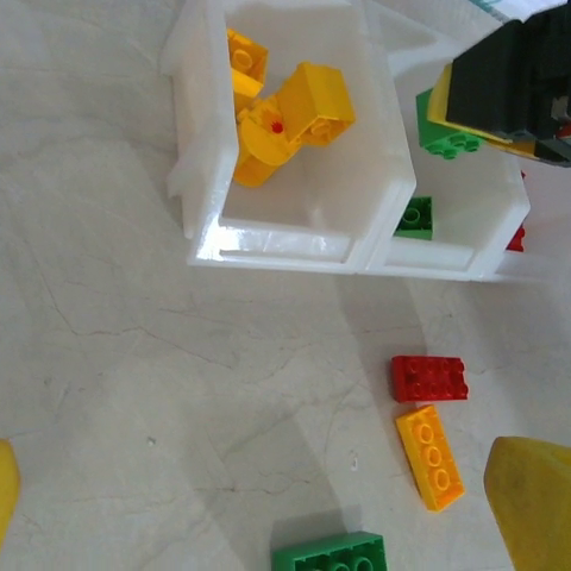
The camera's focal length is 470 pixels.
### From the camera's perspective, if the gripper moves sideways to knock the green lego at (355, 552) aside, is the gripper side farthest from the green lego at (355, 552) its right or left?
left

### If the camera pans right, does the yellow lego at (424, 439) leave the frame earlier or later than whatever is at the centre right now?
later

### Suppose you stand behind the camera facing the same way. Which shoulder, left or right, is the yellow lego at (424, 439) farther from?
left

